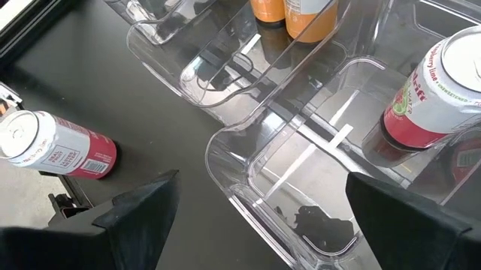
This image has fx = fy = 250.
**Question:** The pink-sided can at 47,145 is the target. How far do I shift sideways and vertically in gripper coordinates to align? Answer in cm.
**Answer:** 21.9 cm left; 4.4 cm down

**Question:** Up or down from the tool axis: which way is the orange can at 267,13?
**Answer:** up

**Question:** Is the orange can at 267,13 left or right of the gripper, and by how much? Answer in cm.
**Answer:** 2.6 cm right

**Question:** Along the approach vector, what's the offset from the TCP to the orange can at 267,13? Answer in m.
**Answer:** 0.288 m

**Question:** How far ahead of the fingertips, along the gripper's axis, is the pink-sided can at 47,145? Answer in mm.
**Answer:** 144 mm

